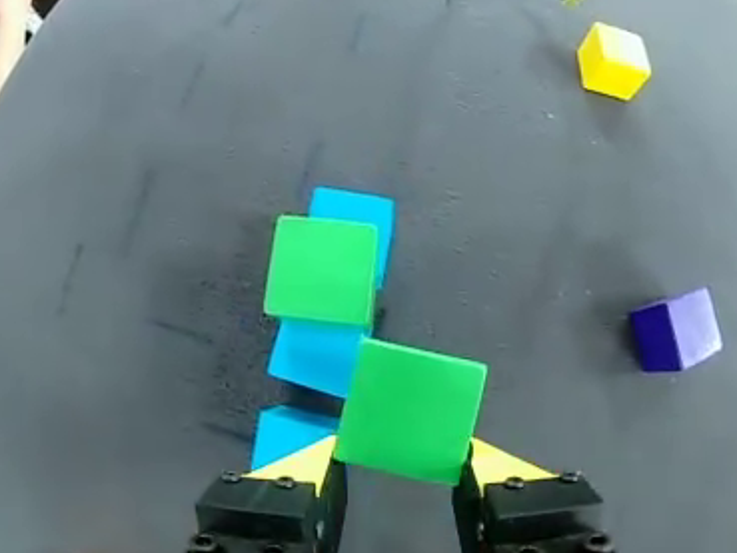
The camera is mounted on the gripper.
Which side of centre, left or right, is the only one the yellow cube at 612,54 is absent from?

Left

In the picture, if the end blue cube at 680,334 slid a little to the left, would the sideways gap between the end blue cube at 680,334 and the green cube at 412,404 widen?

No

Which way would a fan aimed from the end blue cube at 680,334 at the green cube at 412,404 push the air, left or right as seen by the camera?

Left

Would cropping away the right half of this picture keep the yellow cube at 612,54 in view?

No

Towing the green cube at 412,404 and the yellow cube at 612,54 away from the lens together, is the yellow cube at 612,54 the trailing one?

No

